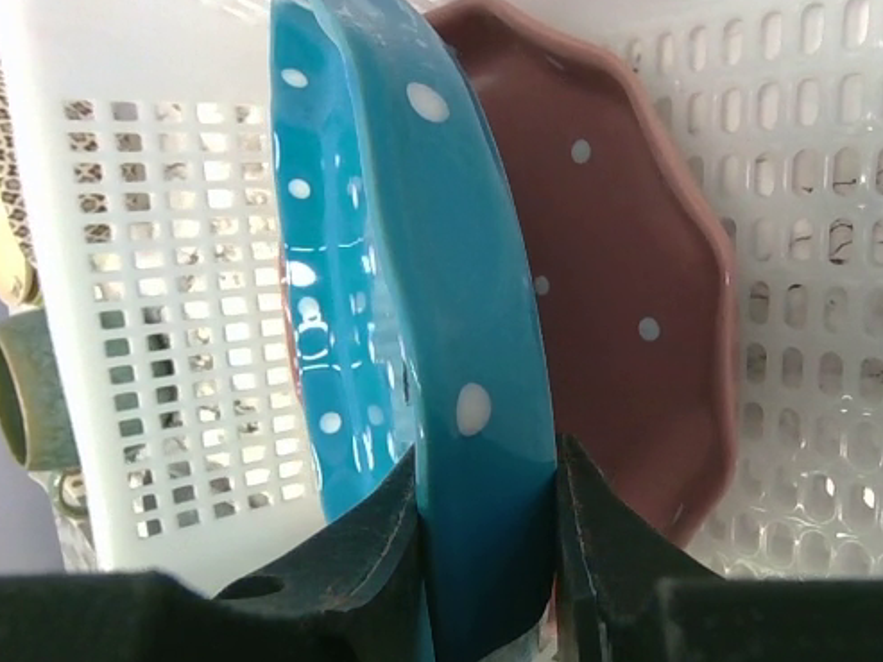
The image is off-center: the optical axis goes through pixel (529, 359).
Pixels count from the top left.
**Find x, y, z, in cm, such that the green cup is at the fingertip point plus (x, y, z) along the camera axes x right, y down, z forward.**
(-28.2, 0.7, 25.1)

